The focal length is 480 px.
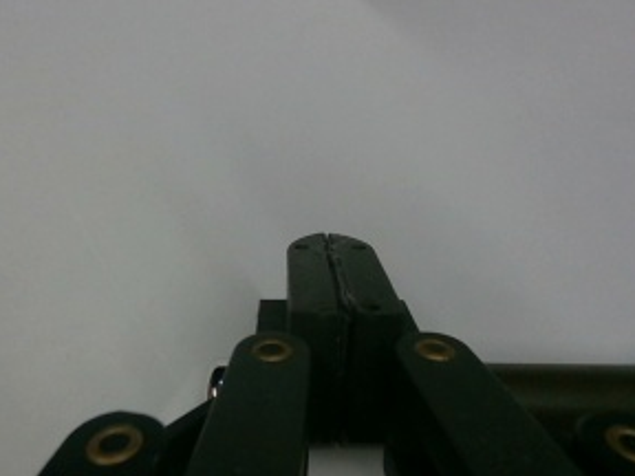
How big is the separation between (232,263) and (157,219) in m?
0.026

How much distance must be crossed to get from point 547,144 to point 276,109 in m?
0.092

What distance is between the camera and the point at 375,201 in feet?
0.484

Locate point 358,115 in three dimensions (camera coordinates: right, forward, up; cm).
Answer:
(1.3, 16.3, 4.1)

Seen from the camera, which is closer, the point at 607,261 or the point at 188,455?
the point at 188,455

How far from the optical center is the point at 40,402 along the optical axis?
0.110 metres

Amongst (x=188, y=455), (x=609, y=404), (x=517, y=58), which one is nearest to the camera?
(x=188, y=455)

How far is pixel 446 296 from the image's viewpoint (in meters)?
0.135

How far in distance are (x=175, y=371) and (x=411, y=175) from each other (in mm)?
91

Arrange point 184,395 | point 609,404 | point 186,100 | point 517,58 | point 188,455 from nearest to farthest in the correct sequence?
point 188,455, point 609,404, point 184,395, point 186,100, point 517,58

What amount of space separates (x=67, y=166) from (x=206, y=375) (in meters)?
0.077

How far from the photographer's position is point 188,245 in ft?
0.438

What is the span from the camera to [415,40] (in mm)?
183

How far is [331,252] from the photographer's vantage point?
0.097 meters

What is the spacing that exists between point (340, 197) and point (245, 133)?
38 millimetres

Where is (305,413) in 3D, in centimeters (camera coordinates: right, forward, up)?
(-0.2, 5.9, -2.2)

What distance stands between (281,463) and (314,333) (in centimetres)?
2.8

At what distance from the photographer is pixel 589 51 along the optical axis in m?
0.190

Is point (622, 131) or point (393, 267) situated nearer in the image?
point (393, 267)

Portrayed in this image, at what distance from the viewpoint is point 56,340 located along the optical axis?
11.7 centimetres

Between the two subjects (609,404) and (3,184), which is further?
(3,184)

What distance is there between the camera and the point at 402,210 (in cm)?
14.7

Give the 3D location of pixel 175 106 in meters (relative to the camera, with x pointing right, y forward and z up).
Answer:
(-0.047, 0.156, 0.043)
